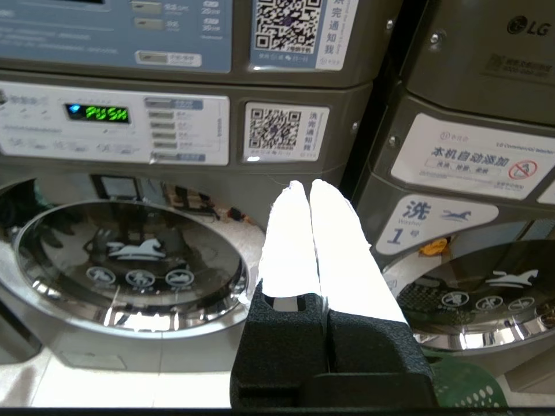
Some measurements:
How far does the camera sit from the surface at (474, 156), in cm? 47.0
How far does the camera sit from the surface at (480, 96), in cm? 40.8
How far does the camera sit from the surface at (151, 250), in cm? 66.5
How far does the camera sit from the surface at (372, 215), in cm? 58.9
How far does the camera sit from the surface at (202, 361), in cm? 105.3
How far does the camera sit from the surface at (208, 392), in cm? 110.5
